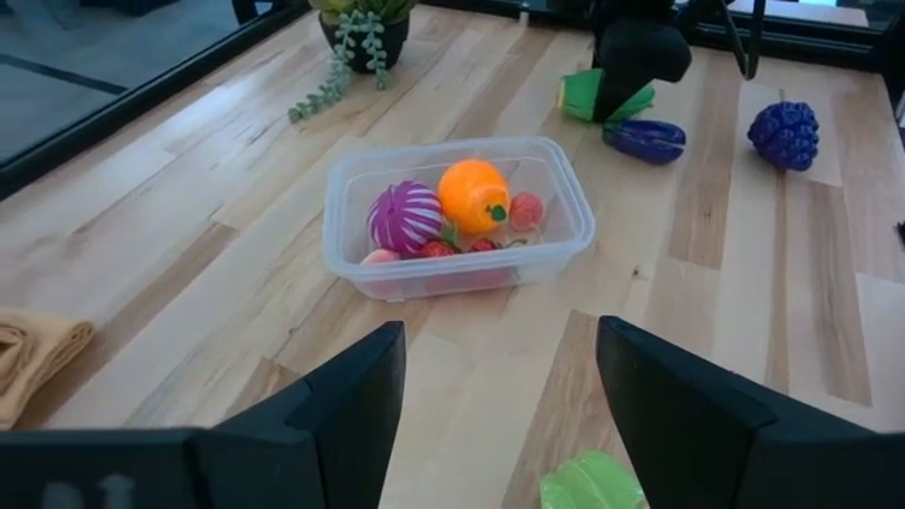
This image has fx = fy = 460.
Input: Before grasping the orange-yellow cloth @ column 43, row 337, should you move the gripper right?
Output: Nope.
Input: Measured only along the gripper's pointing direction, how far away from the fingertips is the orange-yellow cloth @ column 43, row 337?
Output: Around 14.6 centimeters.
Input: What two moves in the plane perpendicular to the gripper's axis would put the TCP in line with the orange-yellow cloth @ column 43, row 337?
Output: Left 26.3 centimeters; down 8.4 centimeters.
